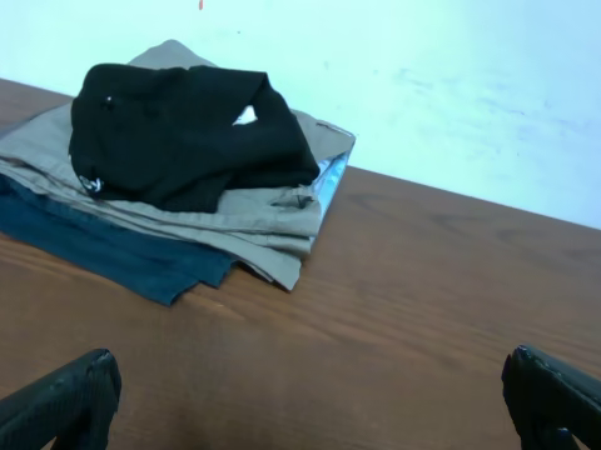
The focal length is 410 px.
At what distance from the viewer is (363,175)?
59.3cm

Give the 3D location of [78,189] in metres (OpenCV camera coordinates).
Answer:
(-0.176, -0.028, 0.326)

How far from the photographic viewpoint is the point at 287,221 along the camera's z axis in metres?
0.337

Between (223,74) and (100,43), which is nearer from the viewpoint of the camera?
(223,74)

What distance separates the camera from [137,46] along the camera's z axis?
1.796 ft

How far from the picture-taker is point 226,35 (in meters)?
0.525

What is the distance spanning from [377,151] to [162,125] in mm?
328

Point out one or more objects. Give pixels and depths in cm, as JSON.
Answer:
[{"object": "black T-shirt", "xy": [187, 131], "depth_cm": 35.8}]

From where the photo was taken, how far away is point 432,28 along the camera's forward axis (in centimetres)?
49.2

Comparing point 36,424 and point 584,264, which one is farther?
point 584,264

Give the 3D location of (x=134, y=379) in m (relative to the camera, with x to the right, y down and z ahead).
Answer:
(-0.105, 0.098, 0.259)

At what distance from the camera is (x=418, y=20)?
1.606ft

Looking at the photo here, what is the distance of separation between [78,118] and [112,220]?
9.3 cm

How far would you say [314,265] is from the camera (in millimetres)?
394

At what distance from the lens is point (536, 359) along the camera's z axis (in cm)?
8.3

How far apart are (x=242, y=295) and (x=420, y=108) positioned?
0.365 metres

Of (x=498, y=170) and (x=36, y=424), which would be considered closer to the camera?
(x=36, y=424)

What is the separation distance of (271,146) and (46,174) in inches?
7.15
